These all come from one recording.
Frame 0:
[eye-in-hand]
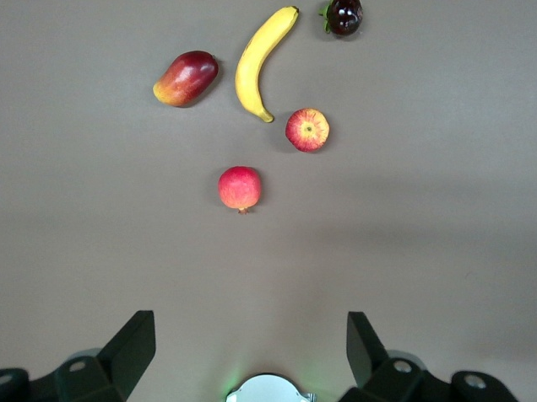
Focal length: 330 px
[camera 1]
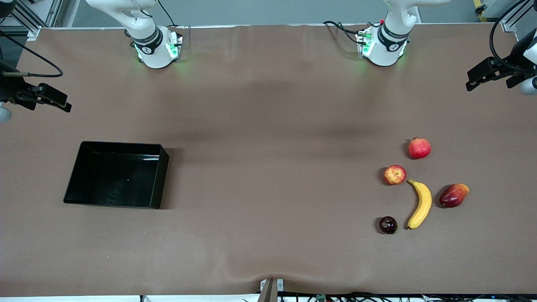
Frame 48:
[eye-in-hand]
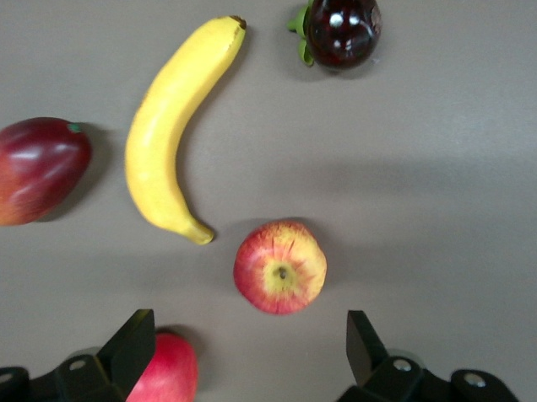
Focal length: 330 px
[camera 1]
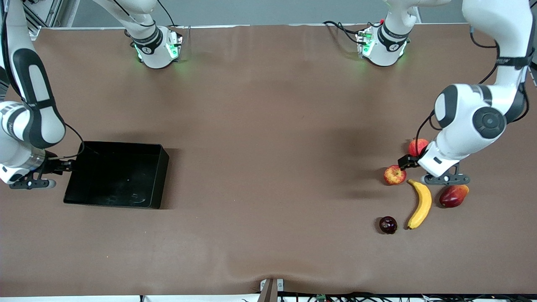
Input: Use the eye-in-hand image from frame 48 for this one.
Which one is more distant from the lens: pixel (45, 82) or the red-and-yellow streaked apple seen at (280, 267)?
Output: Out of pixel (45, 82) and the red-and-yellow streaked apple seen at (280, 267), the one further from the camera is pixel (45, 82).
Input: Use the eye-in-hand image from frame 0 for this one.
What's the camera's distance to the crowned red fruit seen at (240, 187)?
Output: In camera coordinates, the crowned red fruit seen at (240, 187) has a depth of 56.8 cm.
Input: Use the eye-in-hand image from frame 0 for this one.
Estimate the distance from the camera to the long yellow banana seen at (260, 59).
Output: The distance between the lens and the long yellow banana seen at (260, 59) is 55.5 cm.
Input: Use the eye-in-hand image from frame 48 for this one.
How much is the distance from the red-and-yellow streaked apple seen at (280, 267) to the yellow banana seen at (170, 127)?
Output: As the crow flies, the red-and-yellow streaked apple seen at (280, 267) to the yellow banana seen at (170, 127) is 14.0 cm.
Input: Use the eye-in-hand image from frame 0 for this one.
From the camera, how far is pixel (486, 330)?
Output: The camera is separated from pixel (486, 330) by 66.3 cm.
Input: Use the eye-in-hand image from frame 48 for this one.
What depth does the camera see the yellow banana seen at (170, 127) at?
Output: The yellow banana seen at (170, 127) has a depth from the camera of 26.3 cm.
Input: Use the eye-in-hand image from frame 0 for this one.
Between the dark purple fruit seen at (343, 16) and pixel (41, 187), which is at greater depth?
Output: Of the dark purple fruit seen at (343, 16) and pixel (41, 187), the more remote from the camera is pixel (41, 187).
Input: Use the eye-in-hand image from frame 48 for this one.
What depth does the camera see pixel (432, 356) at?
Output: Pixel (432, 356) has a depth from the camera of 31.3 cm.
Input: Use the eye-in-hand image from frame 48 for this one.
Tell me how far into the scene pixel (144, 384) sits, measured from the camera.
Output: The distance from the camera to pixel (144, 384) is 26.0 cm.
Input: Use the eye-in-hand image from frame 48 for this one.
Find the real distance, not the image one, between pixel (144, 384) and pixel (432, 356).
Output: As the crow flies, pixel (144, 384) to pixel (432, 356) is 26.5 cm.
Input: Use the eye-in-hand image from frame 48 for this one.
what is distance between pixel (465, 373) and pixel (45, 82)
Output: The Euclidean distance from pixel (465, 373) to pixel (45, 82) measures 36.6 cm.
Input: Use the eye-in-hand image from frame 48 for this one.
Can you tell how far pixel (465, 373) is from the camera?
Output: Relative to the camera, pixel (465, 373) sits at a depth of 9.9 cm.
